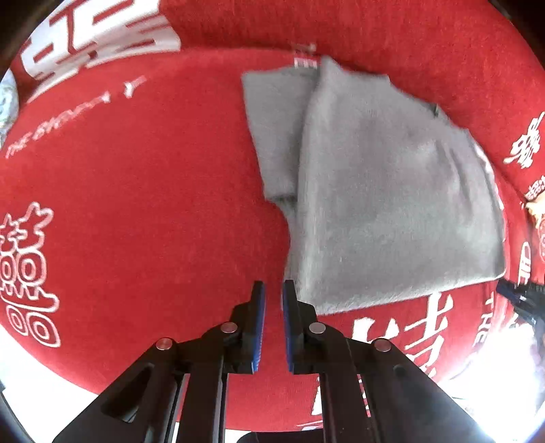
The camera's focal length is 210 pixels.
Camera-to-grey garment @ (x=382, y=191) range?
16.4 centimeters
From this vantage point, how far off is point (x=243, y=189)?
16.3 centimeters
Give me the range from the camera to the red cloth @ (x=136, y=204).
14.9 centimeters
